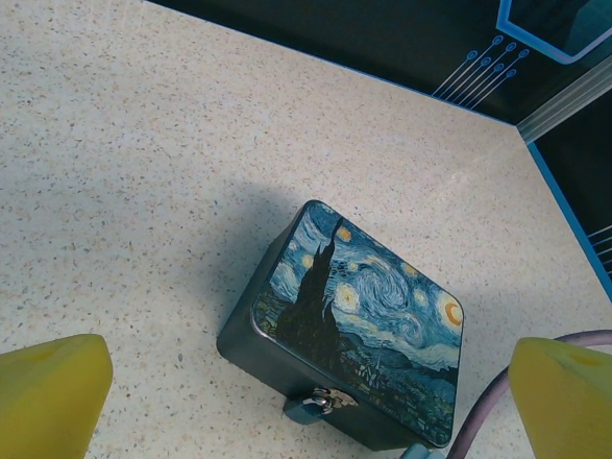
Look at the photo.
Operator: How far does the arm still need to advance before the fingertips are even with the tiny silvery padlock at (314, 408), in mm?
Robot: 131 mm or so.
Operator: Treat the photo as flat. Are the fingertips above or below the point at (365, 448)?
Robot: In the photo, the fingertips are above the point at (365, 448).
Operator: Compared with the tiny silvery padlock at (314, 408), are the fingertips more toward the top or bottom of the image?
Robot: The fingertips are nearer the top of the image than the tiny silvery padlock at (314, 408).
